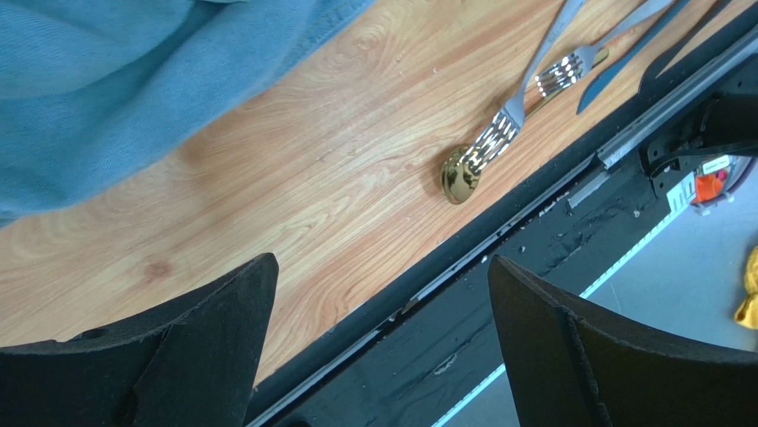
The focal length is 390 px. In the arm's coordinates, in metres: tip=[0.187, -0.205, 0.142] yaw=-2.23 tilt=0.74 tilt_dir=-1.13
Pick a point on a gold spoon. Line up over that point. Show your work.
Gold spoon: pixel (459, 175)
Where the gripper would land: (308, 202)
Offset right in the picture ≈ 0.111 m
Offset up in the picture ≈ 0.017 m
Picture right, in the arm's axes = (cos(yaw), sin(yaw)) = (cos(-2.23), sin(-2.23)) = (-0.612, -0.790)
Picture up, in the arm's axes = (-sin(yaw), cos(yaw)) = (0.790, -0.612)
Move = offset right × picture right + offset up × picture up = 0.111 × (-0.612, -0.790) + 0.017 × (0.790, -0.612) = (-0.055, -0.098) m
Goal = tip + move = (0.187, -0.205) + (-0.055, -0.098) = (0.132, -0.303) m
Length of the move = √((-0.055)² + (-0.098)²) = 0.112 m
Already lined up (within 0.02 m)? 0.112 ≥ 0.02, so no
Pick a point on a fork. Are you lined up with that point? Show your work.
Fork: pixel (512, 111)
Where the gripper would land: (308, 202)
Offset right in the picture ≈ 0.159 m
Offset up in the picture ≈ 0.066 m
Picture right, in the arm's axes = (cos(yaw), sin(yaw)) = (cos(-2.23), sin(-2.23)) = (-0.612, -0.790)
Picture up, in the arm's axes = (-sin(yaw), cos(yaw)) = (0.790, -0.612)
Move = offset right × picture right + offset up × picture up = 0.159 × (-0.612, -0.790) + 0.066 × (0.790, -0.612) = (-0.045, -0.166) m
Goal = tip + move = (0.187, -0.205) + (-0.045, -0.166) = (0.142, -0.371) m
Length of the move = √((-0.045)² + (-0.166)²) = 0.172 m
Lined up (within 0.02 m)? 0.172 ≥ 0.02, so no
